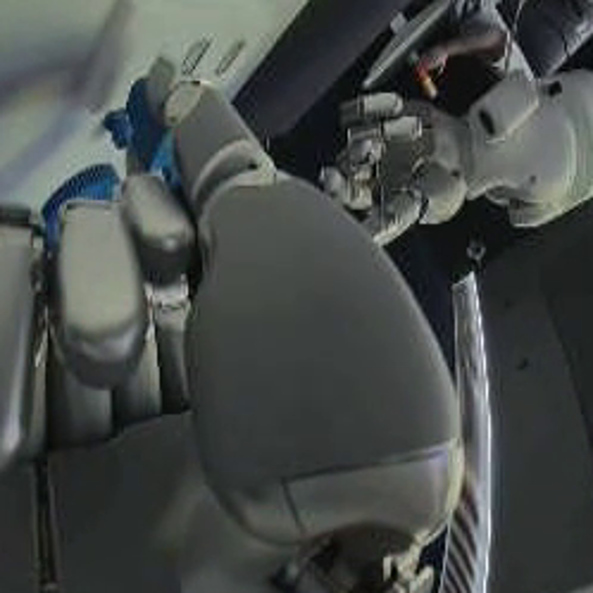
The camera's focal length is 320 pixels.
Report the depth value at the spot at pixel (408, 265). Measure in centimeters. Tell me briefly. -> Around 193.4 cm.
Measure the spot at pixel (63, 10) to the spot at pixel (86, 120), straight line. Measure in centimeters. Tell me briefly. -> Estimated: 6.6 cm.
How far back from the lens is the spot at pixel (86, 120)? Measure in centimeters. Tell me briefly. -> 11.9 cm or so.
